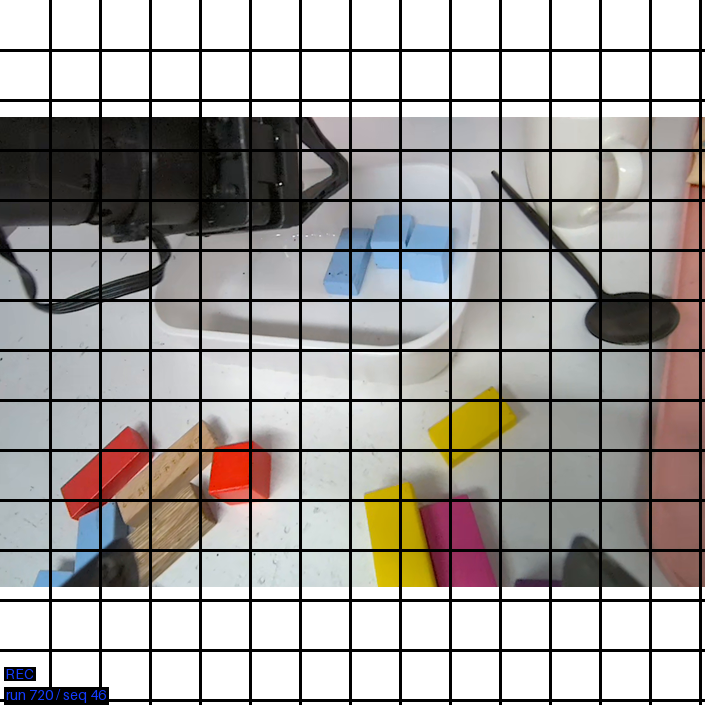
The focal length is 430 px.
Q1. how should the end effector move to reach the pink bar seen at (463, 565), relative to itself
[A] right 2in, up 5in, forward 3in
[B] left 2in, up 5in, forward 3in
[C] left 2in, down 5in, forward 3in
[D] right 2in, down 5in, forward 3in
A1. D

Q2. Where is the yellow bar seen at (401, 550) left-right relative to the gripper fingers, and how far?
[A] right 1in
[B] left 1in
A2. A

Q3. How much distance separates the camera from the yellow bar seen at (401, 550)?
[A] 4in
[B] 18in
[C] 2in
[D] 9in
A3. D

